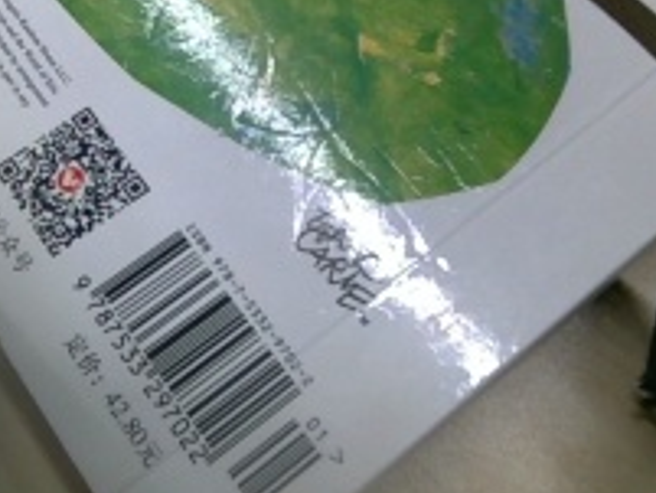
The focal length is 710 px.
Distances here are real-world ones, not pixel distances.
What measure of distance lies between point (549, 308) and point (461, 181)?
0.02m

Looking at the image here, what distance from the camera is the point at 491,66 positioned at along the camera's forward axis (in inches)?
3.58

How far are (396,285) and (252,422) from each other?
23 mm

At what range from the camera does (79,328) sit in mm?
85

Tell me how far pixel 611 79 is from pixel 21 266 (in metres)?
0.08

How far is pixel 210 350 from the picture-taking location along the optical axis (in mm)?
82

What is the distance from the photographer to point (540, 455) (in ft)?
0.33

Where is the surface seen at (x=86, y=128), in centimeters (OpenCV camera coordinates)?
(-3.2, -1.6, 9.1)

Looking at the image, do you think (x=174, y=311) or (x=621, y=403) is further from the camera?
(x=621, y=403)

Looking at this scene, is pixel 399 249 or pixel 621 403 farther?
pixel 621 403

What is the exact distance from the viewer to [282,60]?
9.5cm

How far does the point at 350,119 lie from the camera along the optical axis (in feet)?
0.29

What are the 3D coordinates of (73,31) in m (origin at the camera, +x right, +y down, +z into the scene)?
(-0.037, -0.031, 0.097)

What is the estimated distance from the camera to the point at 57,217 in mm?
88

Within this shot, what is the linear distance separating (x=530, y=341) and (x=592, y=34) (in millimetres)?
44

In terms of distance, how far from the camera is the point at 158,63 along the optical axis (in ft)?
0.31

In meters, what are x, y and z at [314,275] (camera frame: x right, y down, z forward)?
(-0.002, 0.003, 0.081)

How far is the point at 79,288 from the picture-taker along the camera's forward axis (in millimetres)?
86

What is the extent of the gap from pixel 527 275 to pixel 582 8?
0.134 feet

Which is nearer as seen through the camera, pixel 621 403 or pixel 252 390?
pixel 252 390
